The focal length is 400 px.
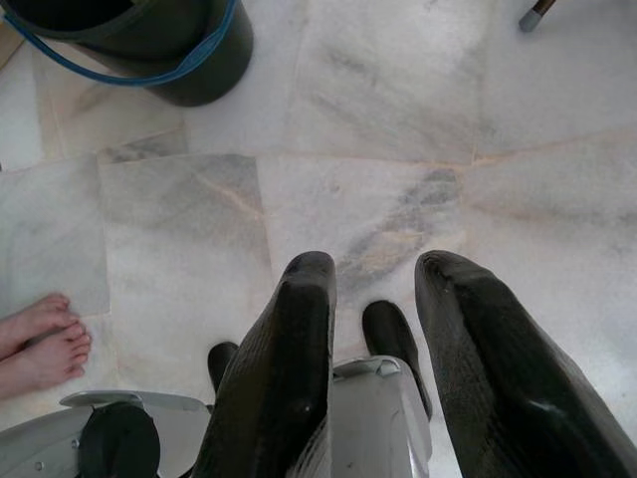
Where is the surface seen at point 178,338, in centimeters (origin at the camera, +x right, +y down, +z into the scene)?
(-25.0, 17.8, 71.4)

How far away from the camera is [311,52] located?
0.705 metres

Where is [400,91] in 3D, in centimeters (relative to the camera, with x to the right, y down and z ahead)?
(13.7, -24.6, 67.1)

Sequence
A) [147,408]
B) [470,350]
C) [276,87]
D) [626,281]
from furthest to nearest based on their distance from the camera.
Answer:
1. [276,87]
2. [626,281]
3. [147,408]
4. [470,350]

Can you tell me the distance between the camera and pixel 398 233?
65.4 centimetres

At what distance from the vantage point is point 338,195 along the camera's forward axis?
2.221 feet

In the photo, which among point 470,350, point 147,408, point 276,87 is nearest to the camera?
point 470,350

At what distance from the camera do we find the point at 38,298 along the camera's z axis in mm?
784

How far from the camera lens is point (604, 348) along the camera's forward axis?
59.3 centimetres

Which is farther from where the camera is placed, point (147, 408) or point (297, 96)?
point (297, 96)

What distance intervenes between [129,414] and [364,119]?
21.36 inches

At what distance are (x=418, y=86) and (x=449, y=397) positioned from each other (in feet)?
2.193

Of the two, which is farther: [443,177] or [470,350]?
[443,177]

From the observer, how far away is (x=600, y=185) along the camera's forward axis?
2.000 feet

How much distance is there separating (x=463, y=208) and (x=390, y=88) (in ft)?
0.772

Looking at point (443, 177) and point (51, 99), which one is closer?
point (443, 177)

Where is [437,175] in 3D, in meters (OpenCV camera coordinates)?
(0.191, -0.100, 0.650)

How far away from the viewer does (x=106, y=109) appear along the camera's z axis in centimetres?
79.1

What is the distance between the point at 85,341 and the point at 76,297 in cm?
8.6

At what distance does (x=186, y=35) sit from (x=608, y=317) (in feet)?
2.381

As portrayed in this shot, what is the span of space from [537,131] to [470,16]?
0.732ft

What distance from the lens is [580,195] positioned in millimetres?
613

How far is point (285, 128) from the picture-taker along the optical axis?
0.703 metres
